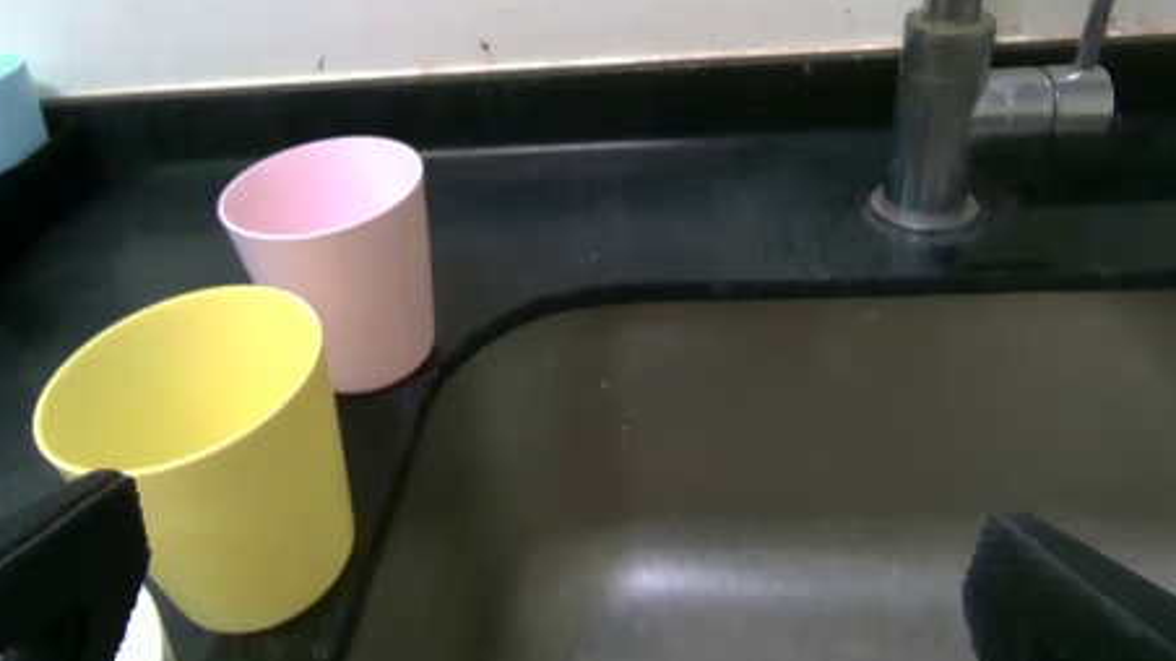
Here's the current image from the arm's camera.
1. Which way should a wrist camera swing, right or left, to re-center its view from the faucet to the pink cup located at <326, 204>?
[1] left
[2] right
1
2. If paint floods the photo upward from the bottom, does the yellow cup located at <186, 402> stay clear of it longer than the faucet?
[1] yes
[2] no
2
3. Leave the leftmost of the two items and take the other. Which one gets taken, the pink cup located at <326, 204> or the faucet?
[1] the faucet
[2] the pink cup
1
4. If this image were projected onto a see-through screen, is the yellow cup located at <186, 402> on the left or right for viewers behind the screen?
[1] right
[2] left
1
